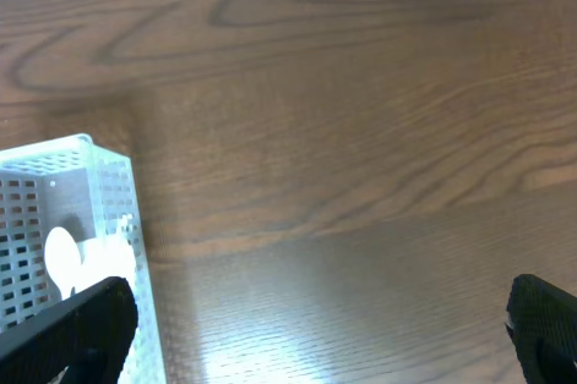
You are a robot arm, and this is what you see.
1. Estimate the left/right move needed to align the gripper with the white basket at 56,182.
Left: 11.2 in
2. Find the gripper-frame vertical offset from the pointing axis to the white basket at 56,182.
Down: 5.1 in
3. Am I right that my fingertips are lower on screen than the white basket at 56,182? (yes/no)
Yes
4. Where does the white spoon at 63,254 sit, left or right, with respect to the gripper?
Left
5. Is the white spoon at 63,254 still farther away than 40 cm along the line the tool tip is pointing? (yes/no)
No
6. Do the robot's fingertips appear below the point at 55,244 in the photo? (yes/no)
Yes
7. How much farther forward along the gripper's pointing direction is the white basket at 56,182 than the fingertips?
12.3 in
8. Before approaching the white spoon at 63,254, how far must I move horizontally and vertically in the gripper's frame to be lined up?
Left: 10.4 in and down: 7.4 in
